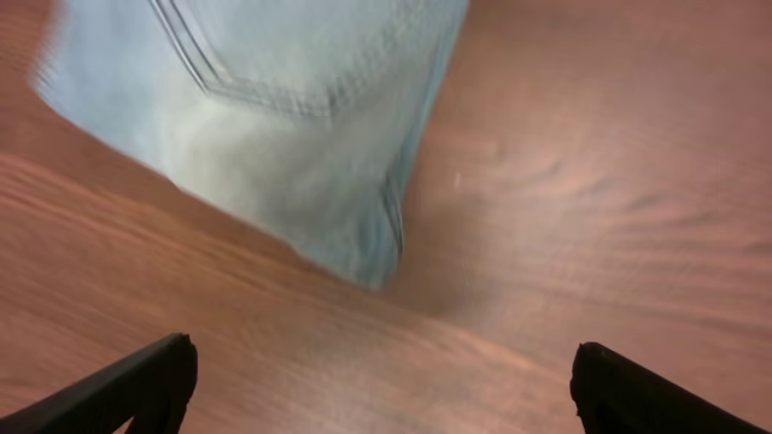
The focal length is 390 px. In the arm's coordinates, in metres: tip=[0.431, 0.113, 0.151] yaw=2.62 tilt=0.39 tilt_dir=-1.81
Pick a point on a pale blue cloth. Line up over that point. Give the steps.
Pale blue cloth: at (287, 65)
Spot straight below the gripper: (414, 250)
Offset right in the image ~ -0.084 m
Offset up in the image ~ 0.118 m
Image right, in the arm's axes = (cos(yaw), sin(yaw)) = (cos(2.62), sin(2.62)) = (-0.867, 0.498)
Image up, in the arm's axes = (-sin(yaw), cos(yaw)) = (-0.498, -0.867)
Move = offset right * image right + offset up * image up = -0.084 * (-0.867, 0.498) + 0.118 * (-0.498, -0.867) = (0.014, -0.144) m
Target = tip + move = (0.431, 0.113) + (0.014, -0.144) = (0.445, -0.031) m
Distance to move = sqrt(0.014**2 + (-0.144)**2) = 0.145 m
Already lined up (within 0.02 m)? 0.145 >= 0.02, so no
